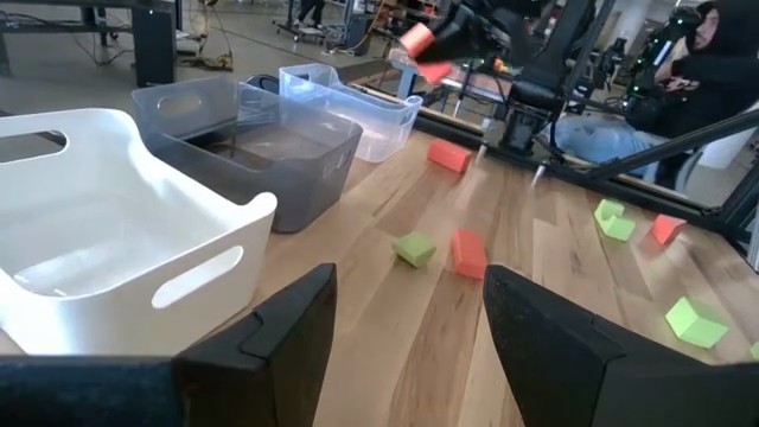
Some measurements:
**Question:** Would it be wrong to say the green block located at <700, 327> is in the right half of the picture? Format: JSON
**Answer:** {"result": "no"}

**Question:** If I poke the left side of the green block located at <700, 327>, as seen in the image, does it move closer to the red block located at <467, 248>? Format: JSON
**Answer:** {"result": "no"}

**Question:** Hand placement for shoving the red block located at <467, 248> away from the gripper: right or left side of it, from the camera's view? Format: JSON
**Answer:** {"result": "left"}

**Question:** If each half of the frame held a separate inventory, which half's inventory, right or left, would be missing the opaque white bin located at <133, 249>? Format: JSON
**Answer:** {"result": "right"}

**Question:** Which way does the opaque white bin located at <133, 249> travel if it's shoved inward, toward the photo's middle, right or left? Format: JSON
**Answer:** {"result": "right"}

